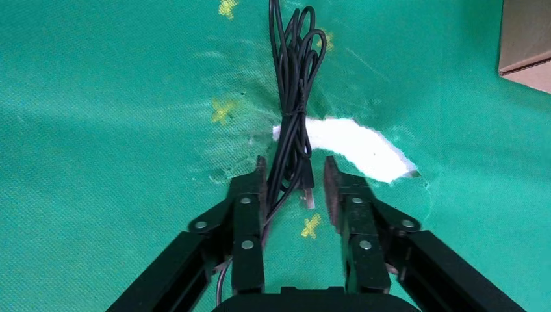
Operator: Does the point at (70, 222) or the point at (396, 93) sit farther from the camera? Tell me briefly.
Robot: The point at (396, 93), I'd say.
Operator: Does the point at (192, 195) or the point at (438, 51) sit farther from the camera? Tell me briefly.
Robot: The point at (438, 51), I'd say.
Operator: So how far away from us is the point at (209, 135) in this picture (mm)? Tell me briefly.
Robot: Roughly 182 millimetres from the viewpoint.
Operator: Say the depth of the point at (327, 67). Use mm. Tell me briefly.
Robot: Around 200 millimetres.
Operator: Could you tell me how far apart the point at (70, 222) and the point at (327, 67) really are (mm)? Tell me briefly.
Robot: My estimate is 189 millimetres.
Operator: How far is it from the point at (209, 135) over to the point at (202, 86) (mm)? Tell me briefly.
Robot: They're about 32 millimetres apart.
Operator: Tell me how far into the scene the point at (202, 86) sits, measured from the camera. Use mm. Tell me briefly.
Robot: That's 181 millimetres.
